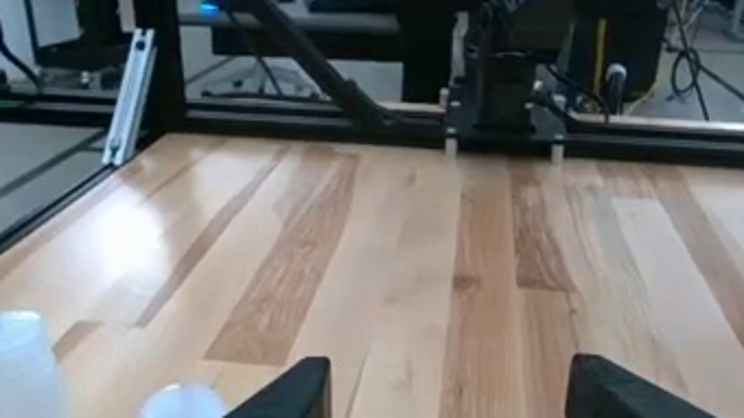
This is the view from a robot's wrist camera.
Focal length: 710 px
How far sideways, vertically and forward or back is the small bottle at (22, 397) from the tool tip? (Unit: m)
0.169 meters to the left / 0.104 meters down / 0.176 meters forward
